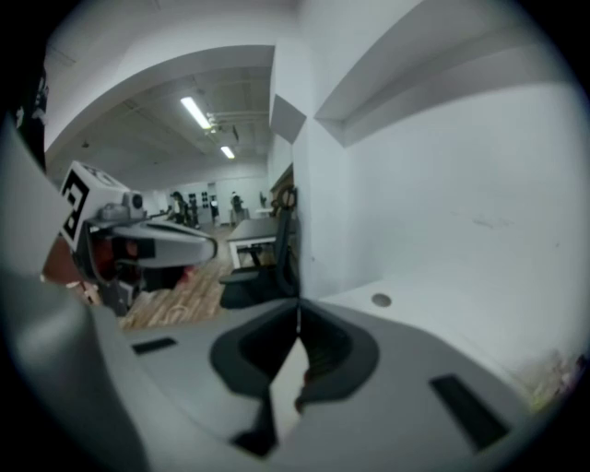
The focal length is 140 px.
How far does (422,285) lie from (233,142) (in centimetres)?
485.9

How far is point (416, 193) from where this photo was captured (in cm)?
32.1

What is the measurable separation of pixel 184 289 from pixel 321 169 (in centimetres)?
219.3

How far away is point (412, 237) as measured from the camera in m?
0.352

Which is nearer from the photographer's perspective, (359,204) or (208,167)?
(359,204)

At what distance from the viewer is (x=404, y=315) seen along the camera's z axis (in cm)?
30.9

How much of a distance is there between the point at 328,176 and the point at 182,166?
7143 millimetres

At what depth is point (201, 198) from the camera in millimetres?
5272

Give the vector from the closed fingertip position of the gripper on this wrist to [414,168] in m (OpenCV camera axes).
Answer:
(0.338, -0.236, 0.203)

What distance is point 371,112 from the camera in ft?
1.318

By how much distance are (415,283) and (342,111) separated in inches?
29.08

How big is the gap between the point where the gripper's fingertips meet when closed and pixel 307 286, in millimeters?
871

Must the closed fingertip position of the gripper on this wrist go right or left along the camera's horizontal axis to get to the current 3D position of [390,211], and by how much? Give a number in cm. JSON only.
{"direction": "right", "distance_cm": 32.5}

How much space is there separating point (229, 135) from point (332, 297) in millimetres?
4272

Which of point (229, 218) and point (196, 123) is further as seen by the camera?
point (229, 218)

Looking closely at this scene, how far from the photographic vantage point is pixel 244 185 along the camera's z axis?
561.2 cm

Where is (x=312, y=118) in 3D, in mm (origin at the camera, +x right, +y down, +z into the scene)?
(62, -548, 557)

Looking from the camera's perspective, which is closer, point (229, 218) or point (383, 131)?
point (383, 131)

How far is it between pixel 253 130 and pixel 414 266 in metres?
4.582

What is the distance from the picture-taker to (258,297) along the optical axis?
79.1cm

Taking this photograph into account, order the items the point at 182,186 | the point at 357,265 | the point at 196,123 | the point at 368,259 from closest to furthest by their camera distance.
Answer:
the point at 368,259
the point at 357,265
the point at 196,123
the point at 182,186

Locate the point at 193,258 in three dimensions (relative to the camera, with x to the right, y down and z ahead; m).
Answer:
(-0.107, 0.027, 0.118)

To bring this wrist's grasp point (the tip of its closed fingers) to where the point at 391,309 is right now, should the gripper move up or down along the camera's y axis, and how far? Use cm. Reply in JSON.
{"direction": "down", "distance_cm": 18.3}

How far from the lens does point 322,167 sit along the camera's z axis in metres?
0.625

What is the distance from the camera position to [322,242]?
0.721 m

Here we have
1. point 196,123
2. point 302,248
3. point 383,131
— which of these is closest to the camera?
point 383,131

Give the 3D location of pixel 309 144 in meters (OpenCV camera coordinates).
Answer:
(0.048, -0.413, 0.588)
